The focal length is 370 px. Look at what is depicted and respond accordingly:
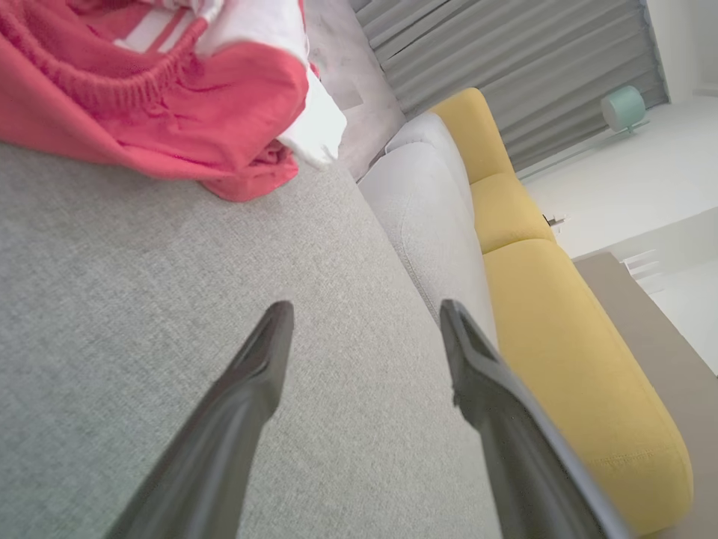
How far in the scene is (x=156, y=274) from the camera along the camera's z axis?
155mm

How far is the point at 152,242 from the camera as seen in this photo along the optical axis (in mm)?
159

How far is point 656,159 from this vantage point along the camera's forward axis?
2341mm

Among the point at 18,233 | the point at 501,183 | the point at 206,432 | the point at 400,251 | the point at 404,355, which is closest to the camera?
the point at 206,432

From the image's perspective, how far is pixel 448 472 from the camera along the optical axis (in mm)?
306

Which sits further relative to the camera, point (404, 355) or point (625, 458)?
point (625, 458)

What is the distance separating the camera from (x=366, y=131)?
207.7 cm

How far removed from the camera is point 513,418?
0.066 metres

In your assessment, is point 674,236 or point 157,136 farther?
point 674,236

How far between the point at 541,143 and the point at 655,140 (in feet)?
3.343

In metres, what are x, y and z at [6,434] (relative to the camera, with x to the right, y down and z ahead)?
(-0.102, 0.048, 0.100)

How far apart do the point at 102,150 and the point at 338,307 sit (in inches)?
6.64

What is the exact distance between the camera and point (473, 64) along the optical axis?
10.811 feet

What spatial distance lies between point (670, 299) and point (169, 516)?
87.95 inches

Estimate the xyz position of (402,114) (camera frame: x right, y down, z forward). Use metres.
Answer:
(0.402, -1.445, 3.445)

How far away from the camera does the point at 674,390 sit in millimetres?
1050

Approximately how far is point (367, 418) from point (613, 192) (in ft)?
8.650

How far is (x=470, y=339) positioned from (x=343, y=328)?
17.4 centimetres

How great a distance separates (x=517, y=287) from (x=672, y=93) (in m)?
3.172

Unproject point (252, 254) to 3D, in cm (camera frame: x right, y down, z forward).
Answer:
(-6.0, -0.8, 20.8)

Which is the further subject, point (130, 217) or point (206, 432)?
point (130, 217)

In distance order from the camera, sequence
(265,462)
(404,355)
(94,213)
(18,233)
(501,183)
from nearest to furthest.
1. (18,233)
2. (94,213)
3. (265,462)
4. (404,355)
5. (501,183)

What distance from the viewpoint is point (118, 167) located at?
0.159 metres
